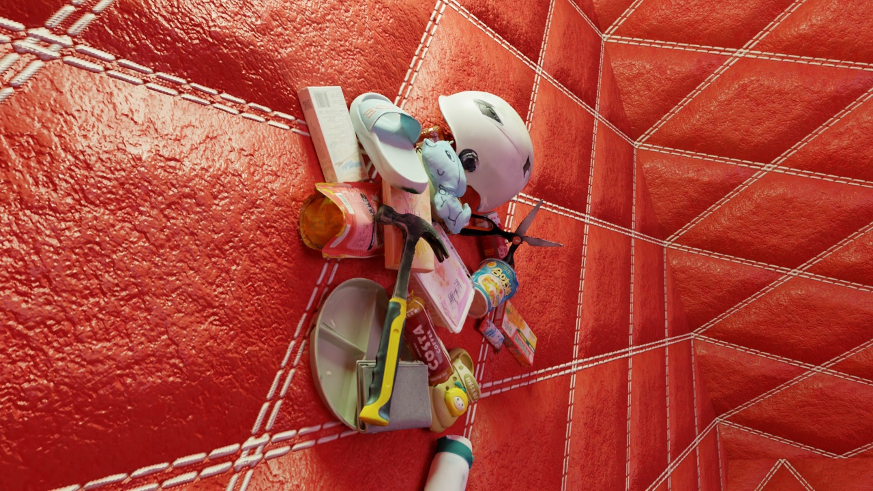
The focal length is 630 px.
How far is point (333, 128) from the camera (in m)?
0.971
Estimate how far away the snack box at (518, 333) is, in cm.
139.3
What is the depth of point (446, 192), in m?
1.076
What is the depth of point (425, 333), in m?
0.970
